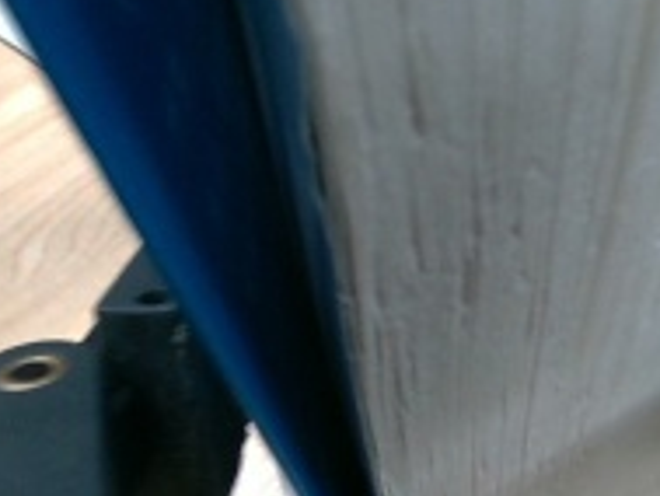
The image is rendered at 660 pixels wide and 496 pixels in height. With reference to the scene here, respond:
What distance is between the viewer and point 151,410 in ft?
0.265

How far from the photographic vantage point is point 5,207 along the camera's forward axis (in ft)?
0.816

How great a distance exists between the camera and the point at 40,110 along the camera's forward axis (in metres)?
0.286

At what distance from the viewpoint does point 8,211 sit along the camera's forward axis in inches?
9.76

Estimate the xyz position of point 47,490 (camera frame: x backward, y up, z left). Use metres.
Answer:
(-0.060, -0.018, 0.021)

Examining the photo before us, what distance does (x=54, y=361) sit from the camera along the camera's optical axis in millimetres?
75

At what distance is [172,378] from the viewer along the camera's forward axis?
7.9 centimetres

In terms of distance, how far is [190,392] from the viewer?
0.080 metres

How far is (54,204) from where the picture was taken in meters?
0.249

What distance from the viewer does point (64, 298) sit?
219 millimetres
